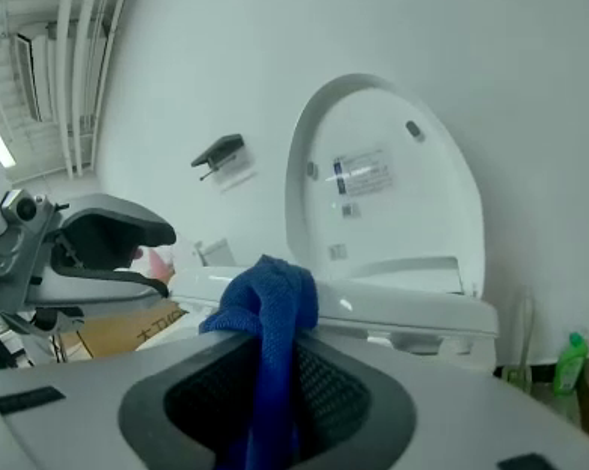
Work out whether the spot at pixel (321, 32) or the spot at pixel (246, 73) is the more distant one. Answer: The spot at pixel (246, 73).
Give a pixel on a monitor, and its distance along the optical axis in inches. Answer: This image doesn't seem to have a monitor in it.
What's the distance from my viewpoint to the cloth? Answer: About 3.7 in.
